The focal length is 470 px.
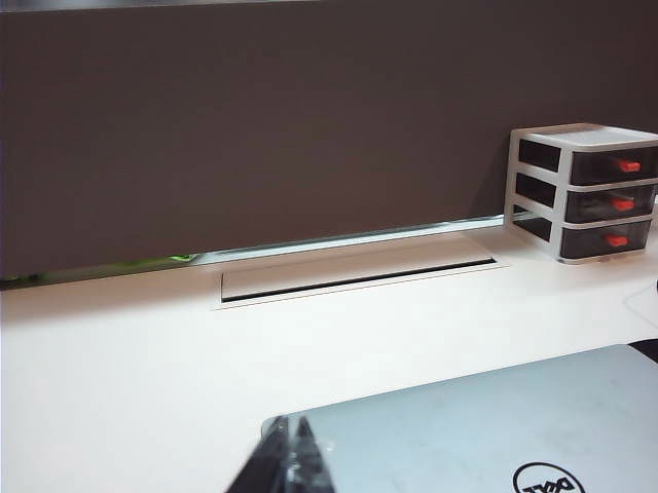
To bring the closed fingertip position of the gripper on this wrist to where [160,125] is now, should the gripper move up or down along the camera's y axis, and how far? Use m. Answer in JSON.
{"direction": "up", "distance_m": 0.197}

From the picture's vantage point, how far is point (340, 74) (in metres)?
0.631

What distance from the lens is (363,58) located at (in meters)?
0.629

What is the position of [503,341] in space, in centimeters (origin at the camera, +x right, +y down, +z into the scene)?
(16.5, 9.3, 46.5)

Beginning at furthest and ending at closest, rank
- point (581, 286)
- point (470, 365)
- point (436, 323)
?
1. point (581, 286)
2. point (436, 323)
3. point (470, 365)

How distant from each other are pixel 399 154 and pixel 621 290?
338 mm

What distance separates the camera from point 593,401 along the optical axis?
0.347m

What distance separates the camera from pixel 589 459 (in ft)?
0.976

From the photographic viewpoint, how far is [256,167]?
658 millimetres

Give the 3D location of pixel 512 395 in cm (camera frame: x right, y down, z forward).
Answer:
(13.3, 11.3, 35.7)

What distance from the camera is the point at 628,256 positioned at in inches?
25.08

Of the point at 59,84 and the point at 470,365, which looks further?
the point at 59,84

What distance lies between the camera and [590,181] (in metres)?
0.588

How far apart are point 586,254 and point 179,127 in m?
0.564

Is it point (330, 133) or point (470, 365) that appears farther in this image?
point (330, 133)

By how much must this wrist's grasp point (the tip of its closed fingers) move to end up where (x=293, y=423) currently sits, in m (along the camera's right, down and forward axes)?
(-0.023, 0.091, 0.247)

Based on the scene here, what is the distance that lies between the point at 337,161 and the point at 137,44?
29.3 cm

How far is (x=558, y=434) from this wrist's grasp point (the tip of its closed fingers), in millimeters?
289

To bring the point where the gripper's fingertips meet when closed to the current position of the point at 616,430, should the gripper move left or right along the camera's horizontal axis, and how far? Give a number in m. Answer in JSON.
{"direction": "right", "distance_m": 0.199}

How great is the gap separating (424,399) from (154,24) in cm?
52.2

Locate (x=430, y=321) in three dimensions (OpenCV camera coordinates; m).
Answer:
(0.101, 0.081, 0.508)

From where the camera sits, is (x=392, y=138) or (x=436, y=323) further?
(x=392, y=138)

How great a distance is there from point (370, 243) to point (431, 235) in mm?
103

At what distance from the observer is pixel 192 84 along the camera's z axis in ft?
1.963

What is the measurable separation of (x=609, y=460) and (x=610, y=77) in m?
0.622

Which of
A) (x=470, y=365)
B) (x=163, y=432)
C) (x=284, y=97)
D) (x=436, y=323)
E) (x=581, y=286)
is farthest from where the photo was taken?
(x=284, y=97)

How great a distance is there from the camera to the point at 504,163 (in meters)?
0.734
